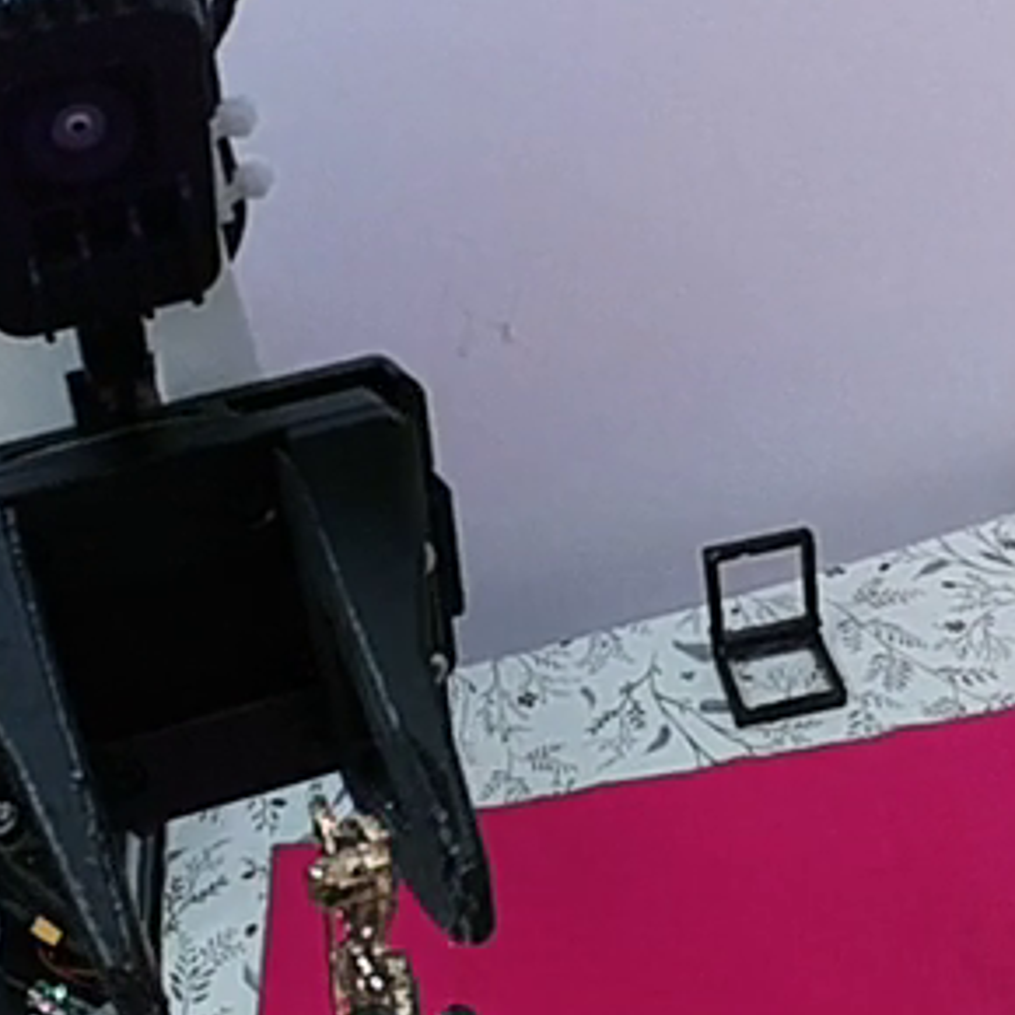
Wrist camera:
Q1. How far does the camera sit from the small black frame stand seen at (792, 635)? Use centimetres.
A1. Around 71.5cm

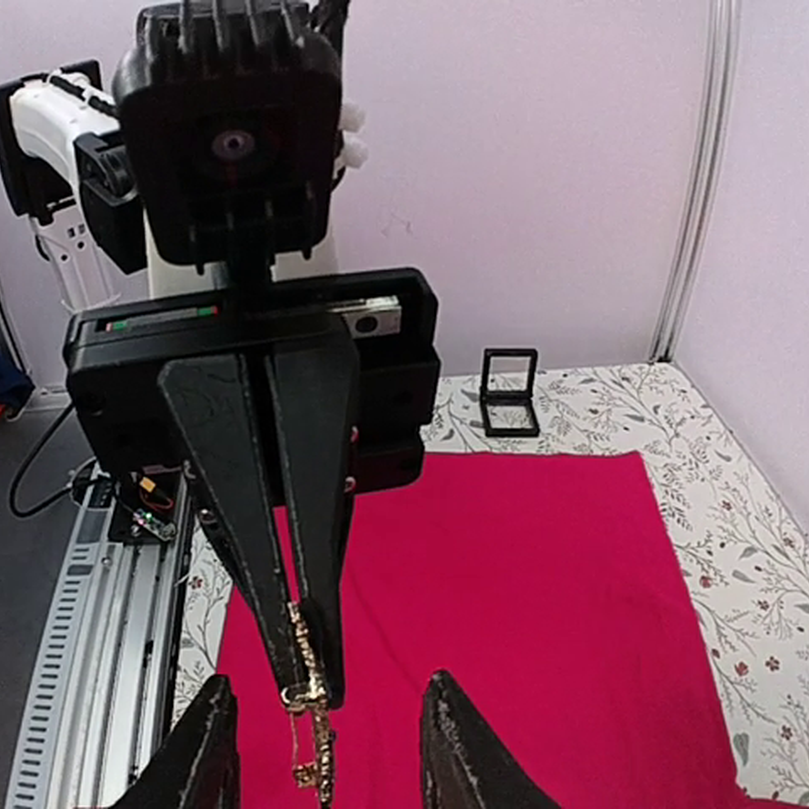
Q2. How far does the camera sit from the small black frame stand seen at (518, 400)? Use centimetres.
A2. Around 72.5cm

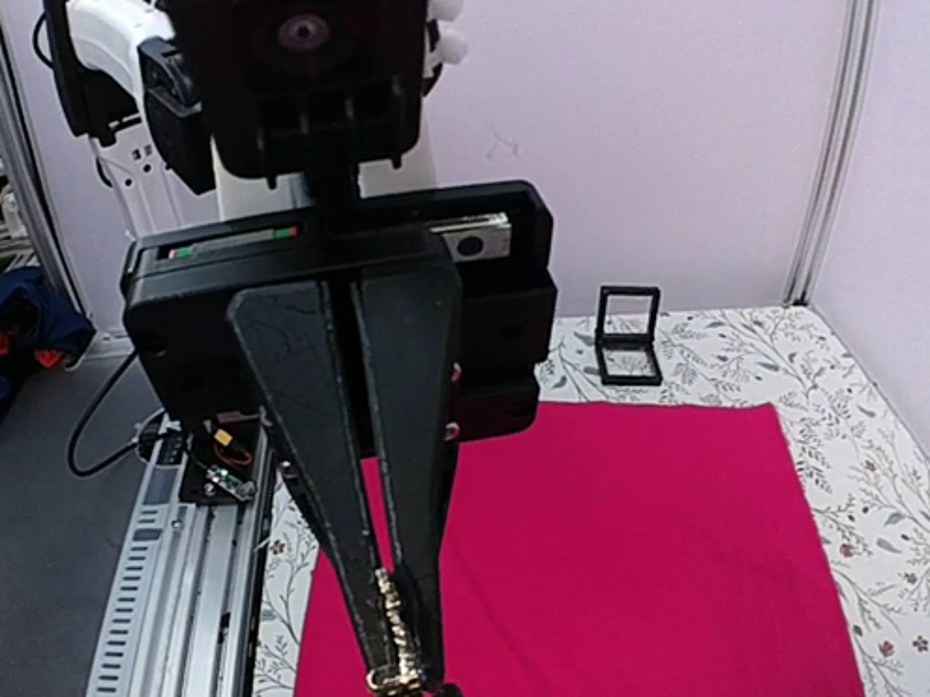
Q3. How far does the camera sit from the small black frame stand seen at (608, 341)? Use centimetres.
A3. Around 72.3cm

